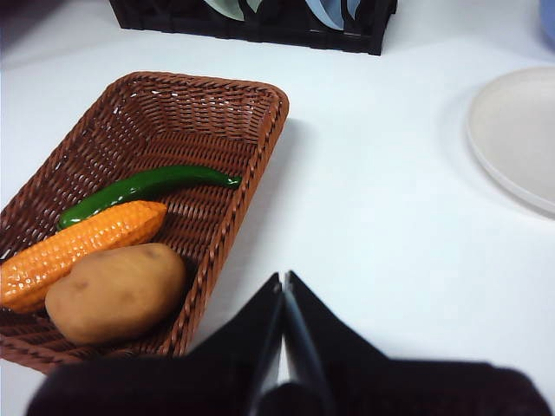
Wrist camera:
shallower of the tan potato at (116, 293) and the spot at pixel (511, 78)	tan potato at (116, 293)
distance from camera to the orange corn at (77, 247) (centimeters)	29.7
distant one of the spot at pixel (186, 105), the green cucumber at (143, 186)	spot at pixel (186, 105)
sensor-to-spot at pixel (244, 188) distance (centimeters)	30.9
